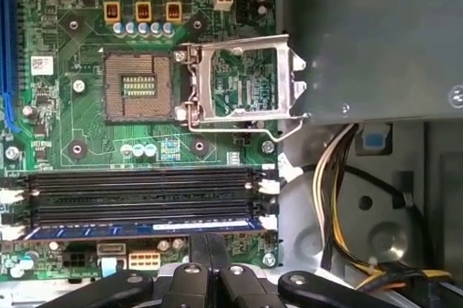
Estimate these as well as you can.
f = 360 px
**Tell me how wide the open processor socket near <136, 87> is. Use metres. Just the number.**
0.040

**What's the camera depth reading for the ram near <143, 227>, in metres? Just the number.**
0.210

